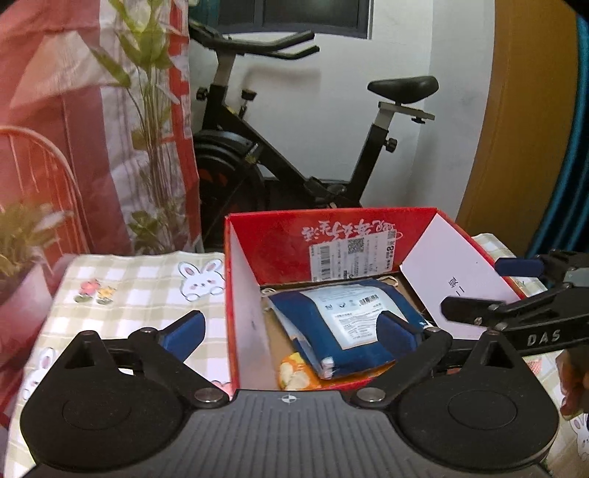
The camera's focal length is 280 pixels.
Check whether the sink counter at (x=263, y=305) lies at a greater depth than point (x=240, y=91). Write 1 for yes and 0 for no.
The camera can't see the sink counter from here.
Work out how far the blue packet is from the camera's viewpoint.
Looks like 0.274m.
What's the distance to point (x=269, y=205) from the camera position?
Estimated at 1.133m.
Find the red box and give the pixel.
(x=331, y=235)
exercise bike visible? Write 1 for yes and 0 for no.
1
What's the camera depth reading for point (x=237, y=365)?
Looks like 0.168m.
